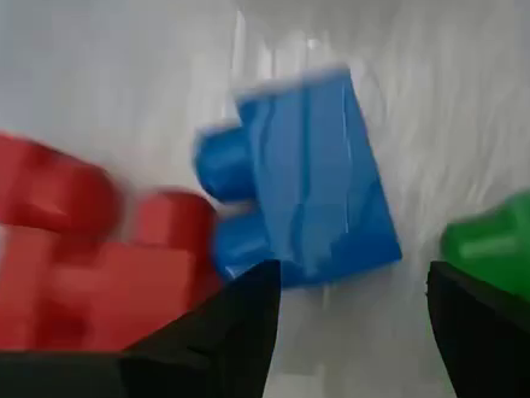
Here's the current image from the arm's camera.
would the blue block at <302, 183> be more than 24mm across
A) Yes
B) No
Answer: A) Yes
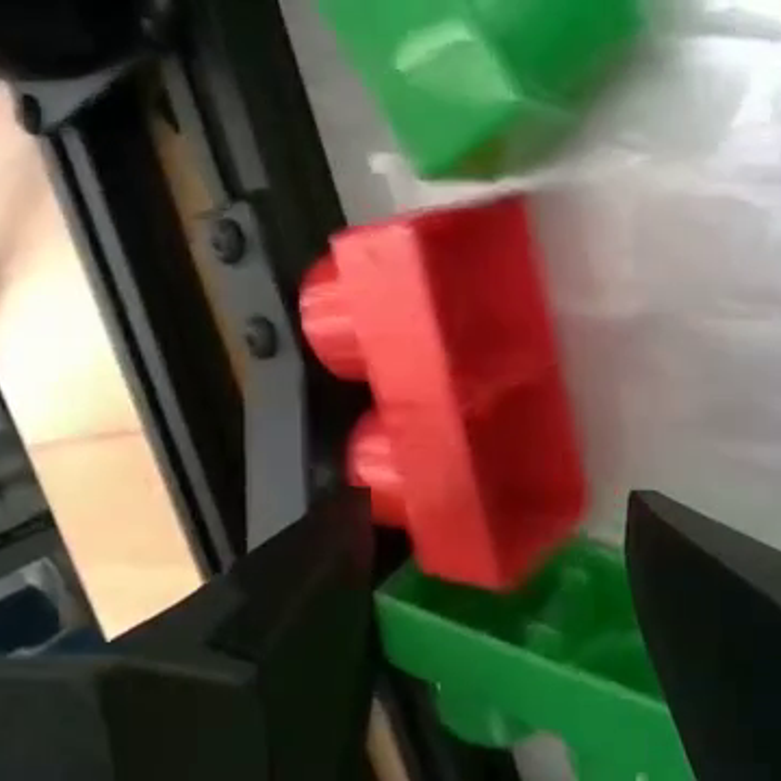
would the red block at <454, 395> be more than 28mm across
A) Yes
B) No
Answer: A) Yes
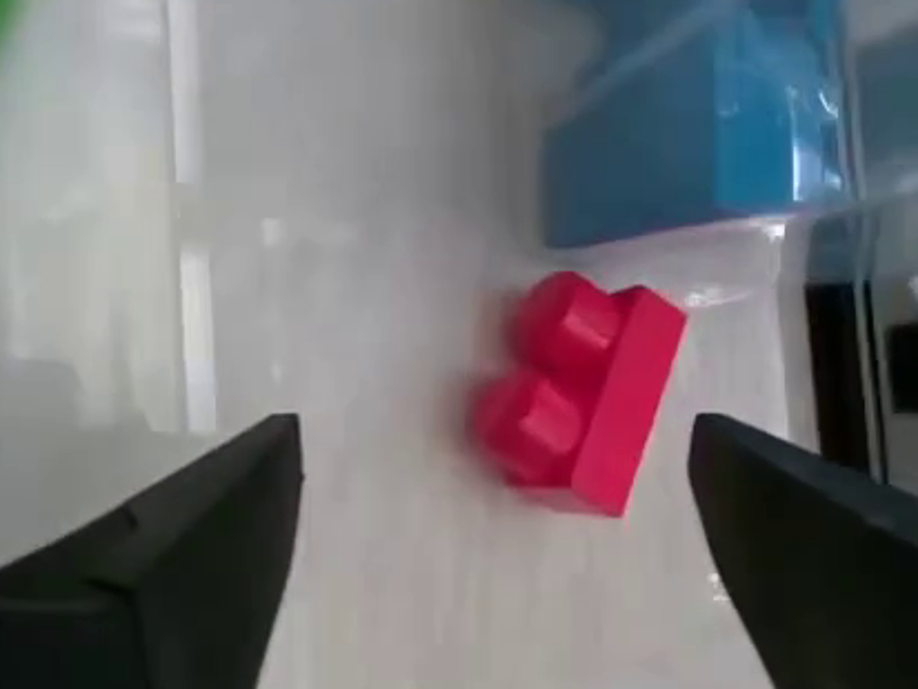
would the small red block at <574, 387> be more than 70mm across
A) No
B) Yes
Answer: A) No
